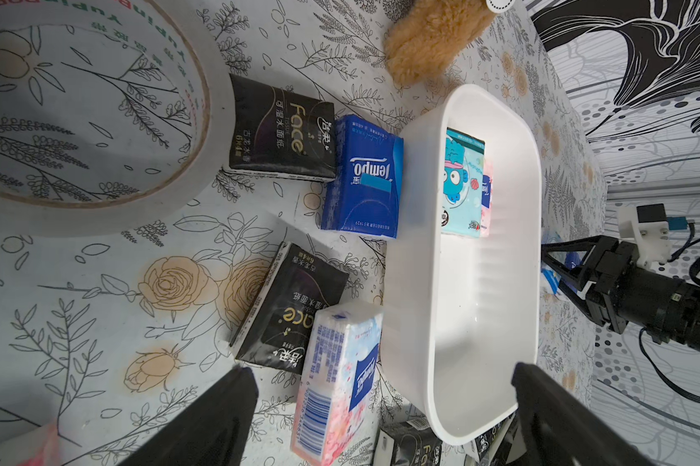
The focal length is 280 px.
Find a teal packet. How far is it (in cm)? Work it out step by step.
Position in the image: (462, 184)
Edges: (460, 234), (464, 133)
Span in pixels = √((464 − 460)² + (234 − 133)²) = 101 px
Physical span ≈ 7.1 cm
Distance from the camera = focal length × physical span ÷ span in pixels = 280 × 7.1 ÷ 101 = 19.7 cm
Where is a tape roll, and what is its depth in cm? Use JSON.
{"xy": [92, 98], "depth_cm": 12.8}
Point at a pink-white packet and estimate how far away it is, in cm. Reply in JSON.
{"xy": [342, 377], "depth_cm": 15.3}
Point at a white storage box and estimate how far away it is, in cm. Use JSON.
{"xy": [411, 270], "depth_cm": 19.7}
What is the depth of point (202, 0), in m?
0.156
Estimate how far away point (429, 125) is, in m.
0.198
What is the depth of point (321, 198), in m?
0.202
